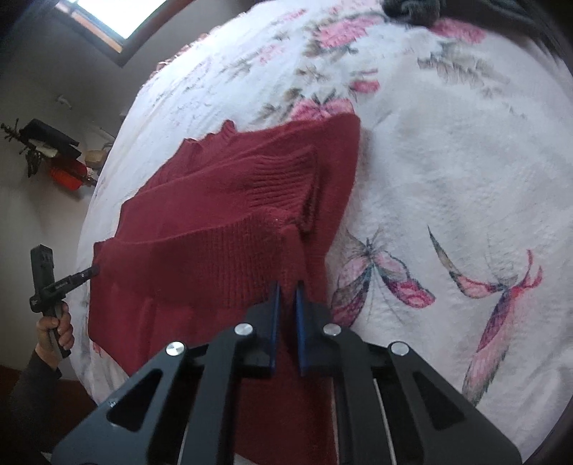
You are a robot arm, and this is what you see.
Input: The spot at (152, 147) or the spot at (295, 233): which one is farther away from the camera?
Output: Of the spot at (152, 147) and the spot at (295, 233), the one with the larger depth is the spot at (152, 147).
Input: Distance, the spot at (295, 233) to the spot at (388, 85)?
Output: The vector from the spot at (295, 233) to the spot at (388, 85) has a length of 18.4 cm.
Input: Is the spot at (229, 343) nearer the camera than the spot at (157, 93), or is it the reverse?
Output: Of the two, the spot at (229, 343) and the spot at (157, 93), the one nearest the camera is the spot at (229, 343).
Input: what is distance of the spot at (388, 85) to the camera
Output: Measured from the camera, the spot at (388, 85) is 17.3 cm away.
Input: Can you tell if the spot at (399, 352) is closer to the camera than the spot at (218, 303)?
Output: yes
